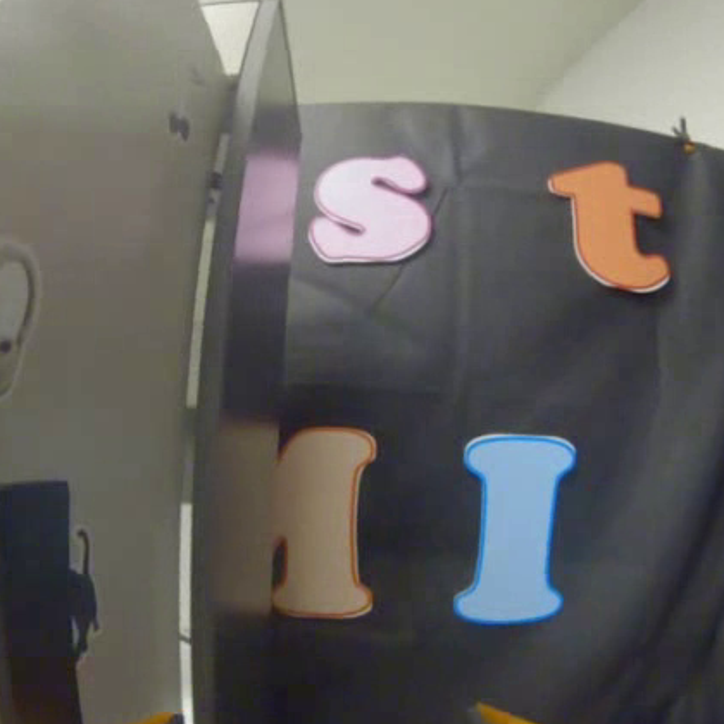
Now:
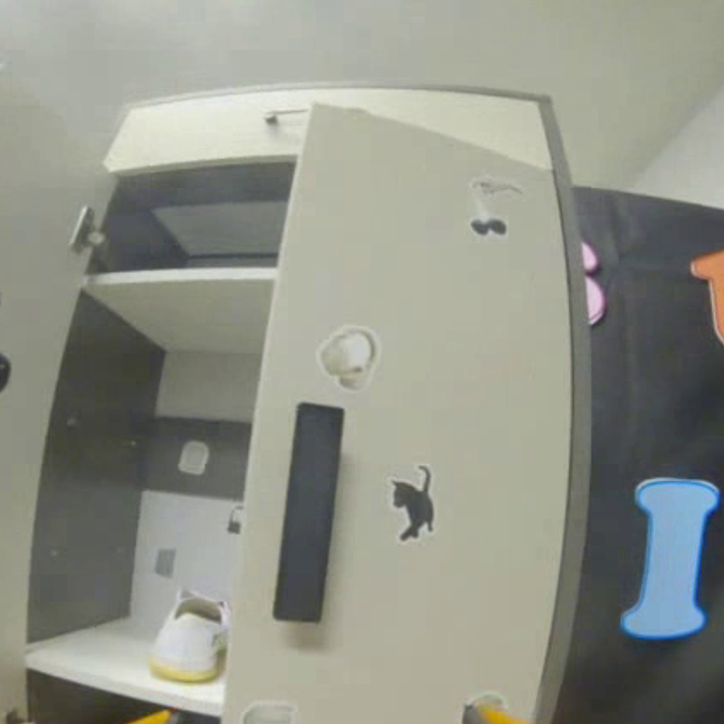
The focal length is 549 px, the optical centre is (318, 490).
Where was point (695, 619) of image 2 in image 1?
[549, 601]
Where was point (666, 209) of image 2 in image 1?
[525, 121]
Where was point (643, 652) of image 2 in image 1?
[482, 640]
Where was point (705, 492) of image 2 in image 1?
[558, 450]
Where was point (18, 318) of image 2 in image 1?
out of view
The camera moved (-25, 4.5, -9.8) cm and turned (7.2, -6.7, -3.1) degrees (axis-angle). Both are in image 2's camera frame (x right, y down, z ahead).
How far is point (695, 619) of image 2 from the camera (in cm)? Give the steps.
Same point in image 1: (549, 601)
Lens distortion: too large to triangulate
Depth by eye ≈ 78.9 cm
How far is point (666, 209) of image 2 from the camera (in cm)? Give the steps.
Same point in image 1: (525, 121)
Lens distortion: too large to triangulate
Depth by eye ≈ 85.6 cm
